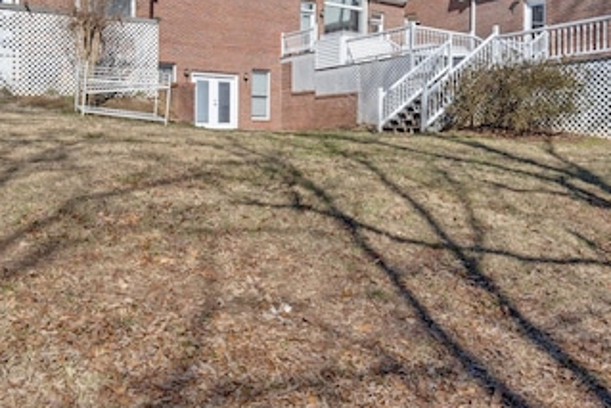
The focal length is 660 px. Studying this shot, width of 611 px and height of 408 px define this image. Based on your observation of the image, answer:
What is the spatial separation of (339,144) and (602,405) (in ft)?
21.1

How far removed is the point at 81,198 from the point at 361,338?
121 inches

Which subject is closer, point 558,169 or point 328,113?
point 558,169

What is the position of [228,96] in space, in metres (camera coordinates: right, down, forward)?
(-2.49, -3.49, 21.15)

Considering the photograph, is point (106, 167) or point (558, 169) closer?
point (106, 167)

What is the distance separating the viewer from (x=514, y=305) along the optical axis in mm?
4962

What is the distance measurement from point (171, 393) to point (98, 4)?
49.3ft

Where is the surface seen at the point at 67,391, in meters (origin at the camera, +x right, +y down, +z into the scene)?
(-1.20, 0.94, 3.41)

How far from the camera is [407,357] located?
4077mm

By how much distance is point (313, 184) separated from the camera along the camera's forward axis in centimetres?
720

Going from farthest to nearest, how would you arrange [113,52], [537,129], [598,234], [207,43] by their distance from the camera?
[207,43], [113,52], [537,129], [598,234]

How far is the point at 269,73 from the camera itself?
71.6 ft

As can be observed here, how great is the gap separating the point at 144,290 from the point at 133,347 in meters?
0.71

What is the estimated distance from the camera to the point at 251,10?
70.0 ft

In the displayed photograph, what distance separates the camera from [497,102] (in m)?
13.2

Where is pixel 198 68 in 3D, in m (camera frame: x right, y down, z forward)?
(-3.35, -4.25, 20.31)

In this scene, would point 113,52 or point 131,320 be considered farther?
point 113,52

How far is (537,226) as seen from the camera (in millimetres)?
6639

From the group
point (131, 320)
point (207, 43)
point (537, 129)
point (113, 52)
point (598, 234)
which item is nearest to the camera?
point (131, 320)

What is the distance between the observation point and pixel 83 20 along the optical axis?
15.0 metres

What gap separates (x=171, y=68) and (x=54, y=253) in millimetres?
15829

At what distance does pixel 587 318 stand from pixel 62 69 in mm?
13505

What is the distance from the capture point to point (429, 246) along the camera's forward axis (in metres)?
5.93
